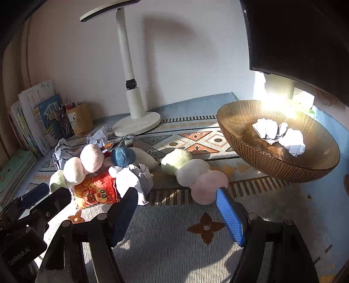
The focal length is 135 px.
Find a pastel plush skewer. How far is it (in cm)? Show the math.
Position in the image: (196, 171)
Edge pixels: (182, 186), (205, 162)
Apparent size = √((205 − 182)² + (186 − 162)²) = 33 px
Physical size ≈ 4.8 cm
Distance = focal length × physical size ÷ apparent size = 135 × 4.8 ÷ 33 = 19.6 cm
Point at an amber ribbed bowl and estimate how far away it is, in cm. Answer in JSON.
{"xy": [272, 165], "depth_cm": 12.4}
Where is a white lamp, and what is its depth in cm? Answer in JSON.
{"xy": [131, 87], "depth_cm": 36.3}
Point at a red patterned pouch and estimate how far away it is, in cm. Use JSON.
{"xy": [96, 191], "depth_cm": 16.6}
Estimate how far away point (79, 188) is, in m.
0.163
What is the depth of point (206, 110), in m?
0.422
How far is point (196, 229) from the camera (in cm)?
14.1
